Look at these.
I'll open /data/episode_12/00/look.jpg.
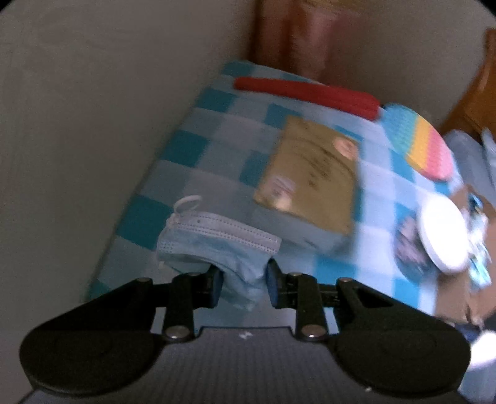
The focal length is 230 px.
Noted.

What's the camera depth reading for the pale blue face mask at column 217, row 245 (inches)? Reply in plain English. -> The distance from the camera to the pale blue face mask at column 217, row 245 is 5.3 inches.
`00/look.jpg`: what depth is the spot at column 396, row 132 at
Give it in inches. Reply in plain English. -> The spot at column 396, row 132 sits 13.8 inches from the camera.
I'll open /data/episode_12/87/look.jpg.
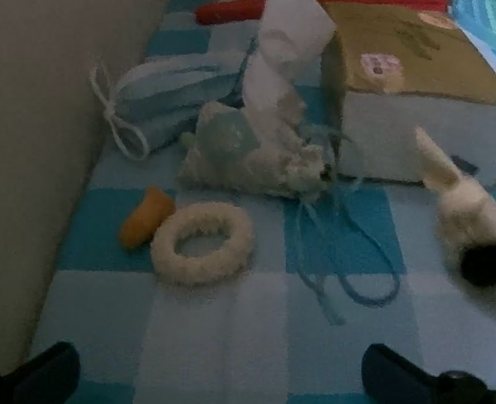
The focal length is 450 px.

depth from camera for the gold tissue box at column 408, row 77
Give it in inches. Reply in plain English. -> The distance between the camera and the gold tissue box at column 408, row 77 comes out to 8.0 inches.
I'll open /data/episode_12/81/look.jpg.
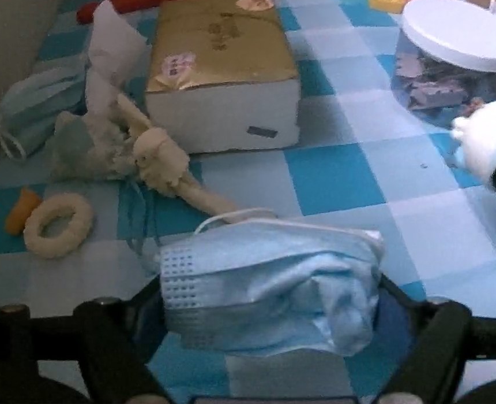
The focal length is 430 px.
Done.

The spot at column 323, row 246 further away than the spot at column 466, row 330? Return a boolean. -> True
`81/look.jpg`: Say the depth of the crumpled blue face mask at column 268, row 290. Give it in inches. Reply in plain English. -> In camera coordinates, the crumpled blue face mask at column 268, row 290 has a depth of 5.0 inches.
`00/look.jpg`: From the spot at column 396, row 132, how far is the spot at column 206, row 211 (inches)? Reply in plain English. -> The real-world distance between the spot at column 396, row 132 and the spot at column 206, row 211 is approximately 14.5 inches.
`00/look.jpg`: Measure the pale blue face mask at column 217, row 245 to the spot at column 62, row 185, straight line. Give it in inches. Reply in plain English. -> The distance of the pale blue face mask at column 217, row 245 from the spot at column 62, row 185 is about 5.2 inches.
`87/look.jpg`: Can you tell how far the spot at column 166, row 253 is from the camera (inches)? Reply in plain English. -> Measured from the camera, the spot at column 166, row 253 is 7.5 inches away.
